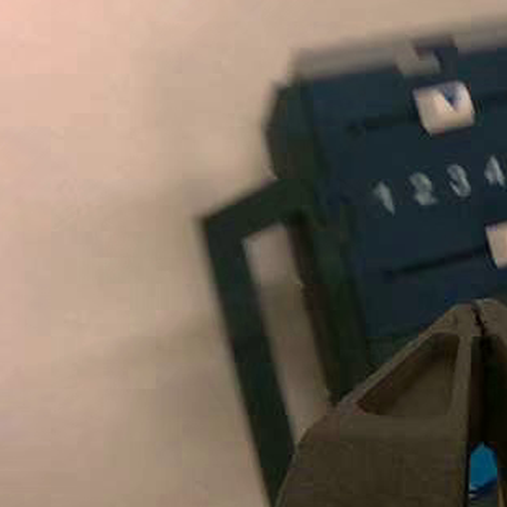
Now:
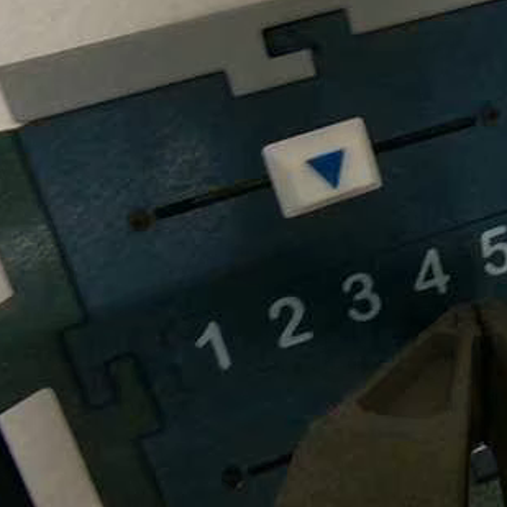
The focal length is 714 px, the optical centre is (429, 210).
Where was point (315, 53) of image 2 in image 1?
[440, 61]
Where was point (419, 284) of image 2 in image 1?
[489, 179]
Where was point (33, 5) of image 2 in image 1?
[249, 64]
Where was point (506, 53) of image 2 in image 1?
out of view
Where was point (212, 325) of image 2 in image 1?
[383, 186]
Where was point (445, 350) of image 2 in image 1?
on the gripper
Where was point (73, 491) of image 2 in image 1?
hidden
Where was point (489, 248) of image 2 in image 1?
out of view
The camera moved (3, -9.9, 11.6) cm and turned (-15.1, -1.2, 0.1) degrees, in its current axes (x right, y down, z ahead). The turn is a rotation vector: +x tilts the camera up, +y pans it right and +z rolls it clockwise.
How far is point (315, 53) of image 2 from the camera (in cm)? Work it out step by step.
Match in image 1: (440, 61)
Lens distortion: small
Without the rotation = (440, 61) rotated by (15.1, 1.2, -0.1) degrees = (456, -152)
Shift in y = -152 − 53 = -205 px
Pixels from centre = -152 − 210 = -362 px
Depth = (focal length × move down − pixels from centre × move ahead) ÷ shift = (714 × (-9.9) − (-362) × 11.6) ÷ (-205) = (-7068.6 − (-4199.2)) ÷ (-205) = -2869.4 ÷ (-205) = 14.0 cm
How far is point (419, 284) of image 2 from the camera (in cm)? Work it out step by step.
Match in image 1: (489, 179)
Lens distortion: small
Without the rotation = (489, 179) rotated by (15.1, 1.2, -0.1) degrees = (507, -17)
Shift in y = -17 − 284 = -301 px
Pixels from centre = -17 − 210 = -227 px
Depth = (focal length × move down − pixels from centre × move ahead) ÷ shift = (714 × (-9.9) − (-227) × 11.6) ÷ (-301) = (-7068.6 − (-2633.2)) ÷ (-301) = -4435.4 ÷ (-301) = 14.7 cm
